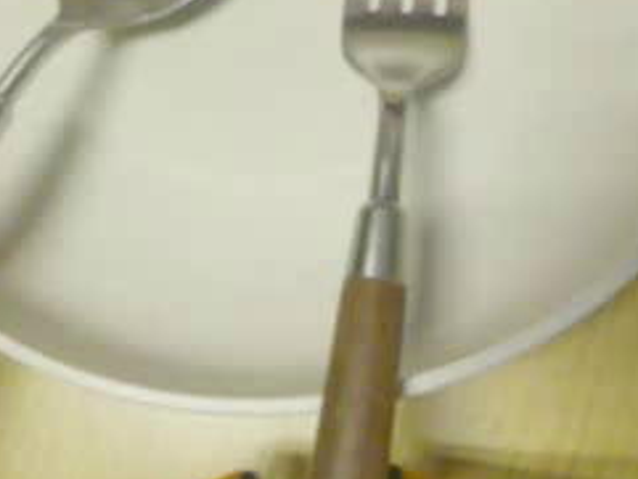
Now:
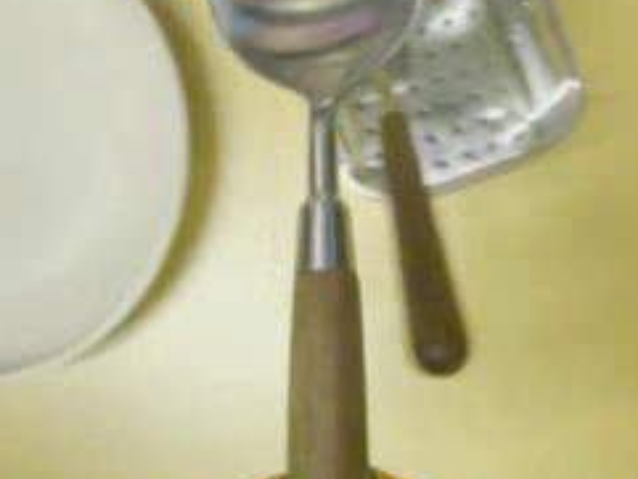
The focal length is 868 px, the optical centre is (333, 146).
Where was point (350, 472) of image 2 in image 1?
on the gripper
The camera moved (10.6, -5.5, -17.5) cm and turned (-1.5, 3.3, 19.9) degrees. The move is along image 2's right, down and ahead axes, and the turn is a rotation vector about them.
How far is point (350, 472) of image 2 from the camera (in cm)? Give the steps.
In image 1: it moves with the camera, so can't triangulate
Depth ≈ 11.8 cm
